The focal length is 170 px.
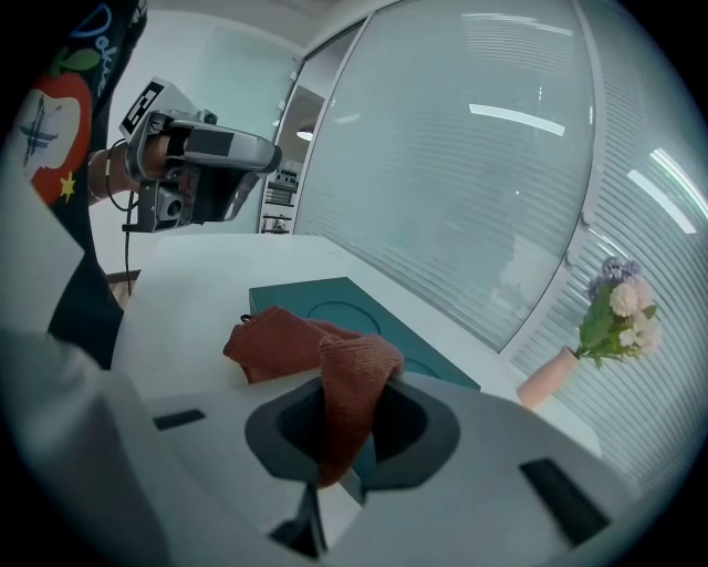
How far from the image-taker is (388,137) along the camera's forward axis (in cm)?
47.1

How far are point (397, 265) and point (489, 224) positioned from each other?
0.289m

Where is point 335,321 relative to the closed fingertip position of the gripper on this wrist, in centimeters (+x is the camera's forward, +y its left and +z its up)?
(7.0, 1.6, 1.1)

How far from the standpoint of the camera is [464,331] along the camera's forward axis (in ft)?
1.261

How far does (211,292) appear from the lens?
0.758ft

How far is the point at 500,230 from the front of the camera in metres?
0.317

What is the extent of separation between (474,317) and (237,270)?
58.3 cm

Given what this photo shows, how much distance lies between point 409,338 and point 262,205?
1859 mm

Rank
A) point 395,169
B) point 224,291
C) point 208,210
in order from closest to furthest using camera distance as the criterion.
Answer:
point 208,210
point 224,291
point 395,169

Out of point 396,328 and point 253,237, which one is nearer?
point 396,328

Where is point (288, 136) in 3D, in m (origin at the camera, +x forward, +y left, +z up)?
(2.924, 1.577, 3.333)

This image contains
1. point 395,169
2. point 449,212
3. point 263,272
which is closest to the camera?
point 263,272

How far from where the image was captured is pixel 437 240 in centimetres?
43.4

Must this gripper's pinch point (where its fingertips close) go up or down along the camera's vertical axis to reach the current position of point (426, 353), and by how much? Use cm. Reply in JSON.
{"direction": "down", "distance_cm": 2.8}

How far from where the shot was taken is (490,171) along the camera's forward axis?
302 mm

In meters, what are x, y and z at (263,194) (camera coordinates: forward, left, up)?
(1.433, 0.938, 0.887)

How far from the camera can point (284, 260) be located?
420mm

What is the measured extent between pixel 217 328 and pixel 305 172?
0.926 metres

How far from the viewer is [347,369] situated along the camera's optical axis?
0.070 metres

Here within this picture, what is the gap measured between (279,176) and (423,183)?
7.130 m

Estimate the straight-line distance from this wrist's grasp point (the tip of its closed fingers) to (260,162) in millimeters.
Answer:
167

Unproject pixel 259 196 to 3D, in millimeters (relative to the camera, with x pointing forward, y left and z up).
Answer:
(1415, 974, 858)

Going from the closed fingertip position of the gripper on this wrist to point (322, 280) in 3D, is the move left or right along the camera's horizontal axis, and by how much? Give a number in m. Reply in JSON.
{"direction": "left", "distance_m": 0.044}

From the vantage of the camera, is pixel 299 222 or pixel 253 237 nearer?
pixel 253 237

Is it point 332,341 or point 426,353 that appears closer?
point 332,341

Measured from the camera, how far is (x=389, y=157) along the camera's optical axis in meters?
0.487

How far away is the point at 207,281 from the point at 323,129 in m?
0.923
